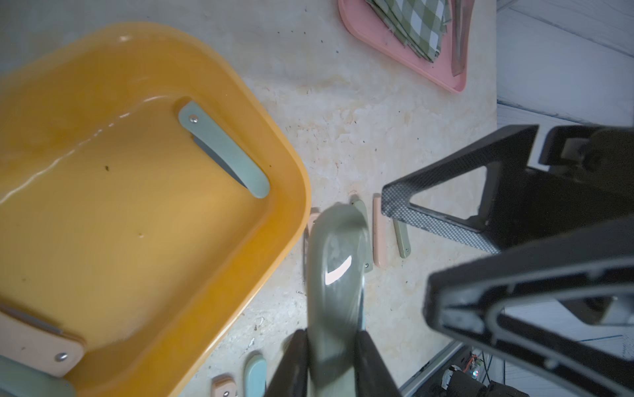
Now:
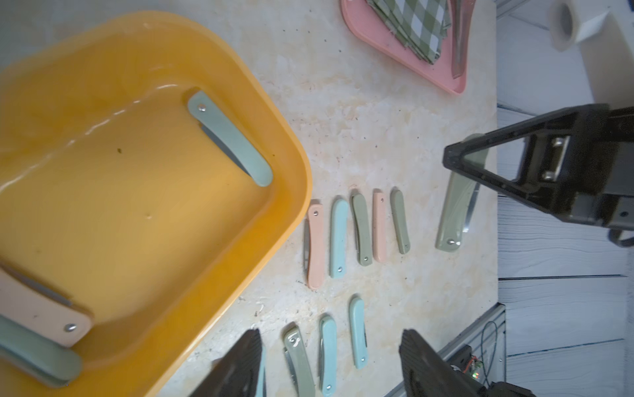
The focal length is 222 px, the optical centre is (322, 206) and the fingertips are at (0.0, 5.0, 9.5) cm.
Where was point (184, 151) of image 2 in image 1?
[176, 164]
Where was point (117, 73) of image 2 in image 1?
[100, 88]
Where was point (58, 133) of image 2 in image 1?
[40, 154]
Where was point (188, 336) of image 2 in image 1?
[188, 358]
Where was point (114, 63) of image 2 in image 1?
[96, 79]
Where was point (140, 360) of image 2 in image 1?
[137, 386]
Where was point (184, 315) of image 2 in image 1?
[182, 337]
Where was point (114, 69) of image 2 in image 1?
[97, 85]
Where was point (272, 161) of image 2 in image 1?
[268, 172]
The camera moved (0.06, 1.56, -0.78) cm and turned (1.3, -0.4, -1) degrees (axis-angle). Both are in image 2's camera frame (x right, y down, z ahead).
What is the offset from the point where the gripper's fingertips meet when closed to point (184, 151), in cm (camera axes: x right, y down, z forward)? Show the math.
In image 1: (176, 164)
Lens distortion: small
Corrected for the turn = (176, 164) rotated by (-1.3, 0.4, 1) degrees = (180, 167)
Disparity in y = 167 - 151 = 16 px
Pixels from centre = 167 - 206 = -39 px
Depth = (focal length · move down - pixels from centre · move ahead) / disparity = (222 · 1.56 - (-39) · (-0.78)) / 16 = (346.32 - 30.42) / 16 = 315.9 / 16 = 19.7 cm
Right of the camera ≈ -12.2 cm
Down from the camera ≈ -4.6 cm
Offset = (right, down, depth) - fingertips = (-12.2, -4.6, 19.7) - (0.0, 5.0, 9.5) = (-12.2, -9.6, 10.2) cm
Between the fingers? no
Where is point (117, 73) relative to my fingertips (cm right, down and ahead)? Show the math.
In image 1: (100, 88)
Lens distortion: small
Corrected for the turn = (100, 88) rotated by (-1.3, 0.4, 1) degrees = (108, 91)
Disparity in y = 91 - 73 = 18 px
Pixels from centre = 91 - 206 = -115 px
Depth = (focal length · move down - pixels from centre · move ahead) / disparity = (222 · 1.56 - (-115) · (-0.78)) / 18 = (346.32 - 89.7) / 18 = 256.62 / 18 = 14.3 cm
Right of the camera ≈ -13.2 cm
Down from the camera ≈ -8.1 cm
Offset = (right, down, depth) - fingertips = (-13.2, -8.1, 14.3) - (0.0, 5.0, 9.5) = (-13.2, -13.1, 4.8) cm
Between the fingers? no
